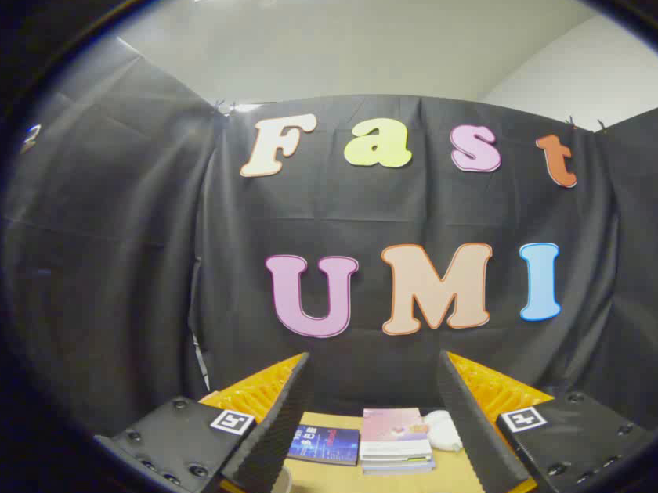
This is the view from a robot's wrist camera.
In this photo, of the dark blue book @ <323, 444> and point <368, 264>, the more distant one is point <368, 264>.
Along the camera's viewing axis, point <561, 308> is 23.8 inches out.
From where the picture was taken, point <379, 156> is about 34.8 inches away.
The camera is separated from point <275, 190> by 38.0 inches.
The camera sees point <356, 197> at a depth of 34.3 inches.
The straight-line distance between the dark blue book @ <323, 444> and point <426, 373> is 17.0 inches.
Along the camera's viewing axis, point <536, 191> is 27.8 inches out.
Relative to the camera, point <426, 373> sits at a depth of 27.8 inches.
